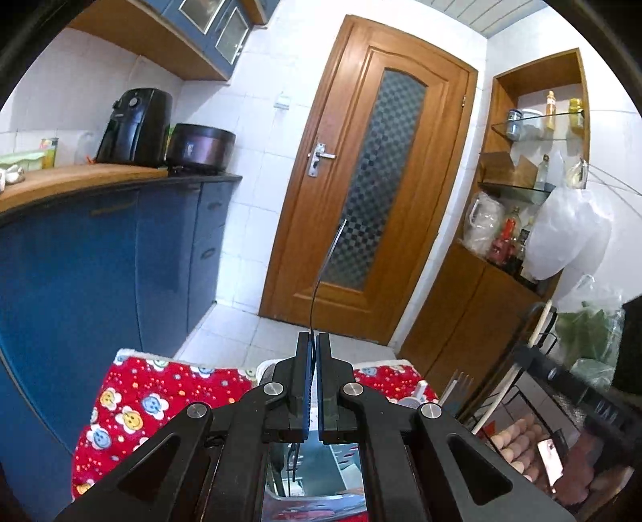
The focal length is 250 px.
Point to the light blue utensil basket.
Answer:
(317,474)

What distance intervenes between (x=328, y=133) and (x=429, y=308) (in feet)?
3.571

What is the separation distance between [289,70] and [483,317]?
1.498 m

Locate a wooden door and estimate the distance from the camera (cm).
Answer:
[373, 193], 121.7 cm

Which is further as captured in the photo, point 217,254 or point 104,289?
point 217,254

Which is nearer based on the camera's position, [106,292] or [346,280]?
[106,292]

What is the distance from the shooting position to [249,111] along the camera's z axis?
1.039 meters

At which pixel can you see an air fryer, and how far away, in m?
(135, 129), 0.517 m

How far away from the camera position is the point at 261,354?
46.71 inches

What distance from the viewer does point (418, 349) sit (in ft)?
4.290

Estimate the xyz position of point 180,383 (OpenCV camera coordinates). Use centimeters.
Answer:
(-19.6, 15.7, 29.6)

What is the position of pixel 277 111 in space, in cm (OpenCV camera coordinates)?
(-19.8, -83.3, 105.0)

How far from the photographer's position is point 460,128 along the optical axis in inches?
41.63

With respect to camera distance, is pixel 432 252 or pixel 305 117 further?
pixel 432 252

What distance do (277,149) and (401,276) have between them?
3.147 ft

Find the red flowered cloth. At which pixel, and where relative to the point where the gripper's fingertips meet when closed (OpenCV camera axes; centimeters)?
(133,402), offset (-24.8, 13.7, 10.3)

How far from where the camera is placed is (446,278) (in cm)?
119.0

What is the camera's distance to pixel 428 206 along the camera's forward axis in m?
1.219

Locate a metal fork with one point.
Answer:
[325,265]

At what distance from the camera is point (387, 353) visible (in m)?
1.510

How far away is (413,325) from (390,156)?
0.994m

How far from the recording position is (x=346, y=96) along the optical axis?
40.00 inches

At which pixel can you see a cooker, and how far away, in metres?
[201, 147], 0.826 metres
